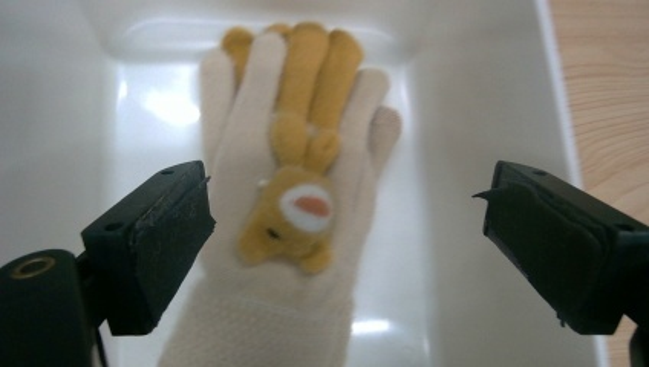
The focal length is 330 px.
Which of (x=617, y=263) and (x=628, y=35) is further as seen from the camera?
(x=628, y=35)

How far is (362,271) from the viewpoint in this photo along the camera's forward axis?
193 millimetres

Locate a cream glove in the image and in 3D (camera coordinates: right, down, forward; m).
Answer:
[253,305], at (-0.033, 0.056, 0.152)

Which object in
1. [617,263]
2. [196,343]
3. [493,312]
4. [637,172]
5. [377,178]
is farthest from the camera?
[637,172]

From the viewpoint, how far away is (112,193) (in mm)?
174

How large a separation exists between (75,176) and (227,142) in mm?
74

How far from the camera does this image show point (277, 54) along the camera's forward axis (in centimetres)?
17.7

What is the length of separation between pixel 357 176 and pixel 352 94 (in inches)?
1.93

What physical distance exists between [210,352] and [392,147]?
0.14 meters

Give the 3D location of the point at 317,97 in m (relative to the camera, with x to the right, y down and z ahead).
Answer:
(-0.004, -0.047, 0.181)

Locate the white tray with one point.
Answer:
(475, 98)

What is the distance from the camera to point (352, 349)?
0.610 ft

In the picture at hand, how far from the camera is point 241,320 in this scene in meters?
0.15

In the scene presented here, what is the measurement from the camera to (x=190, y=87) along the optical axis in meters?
0.19

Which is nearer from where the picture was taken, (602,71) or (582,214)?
(582,214)

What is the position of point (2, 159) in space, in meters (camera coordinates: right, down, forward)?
(-0.120, -0.009, 0.123)

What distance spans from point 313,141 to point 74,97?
0.12 m

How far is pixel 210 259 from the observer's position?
0.16 meters

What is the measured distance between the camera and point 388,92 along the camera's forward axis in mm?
215
